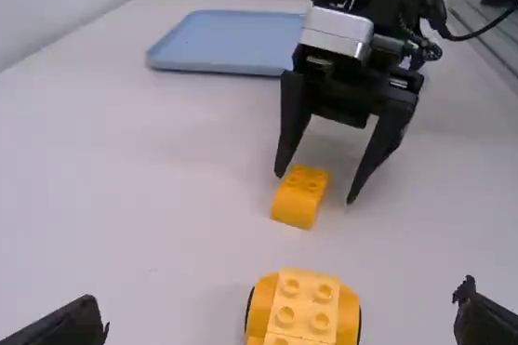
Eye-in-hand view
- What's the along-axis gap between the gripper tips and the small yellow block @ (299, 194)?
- 166 millimeters
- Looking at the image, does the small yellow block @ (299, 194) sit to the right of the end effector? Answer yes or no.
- yes
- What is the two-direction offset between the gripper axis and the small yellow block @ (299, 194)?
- right by 16 millimeters, then down by 53 millimeters
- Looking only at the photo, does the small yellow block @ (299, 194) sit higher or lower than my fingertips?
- higher
